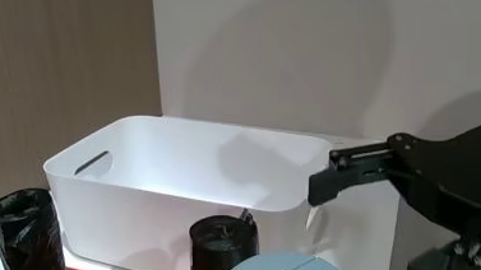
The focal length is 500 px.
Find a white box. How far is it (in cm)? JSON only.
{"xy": [143, 177], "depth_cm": 71.8}
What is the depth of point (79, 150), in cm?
60.4
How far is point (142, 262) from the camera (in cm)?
55.1
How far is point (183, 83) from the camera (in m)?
0.990
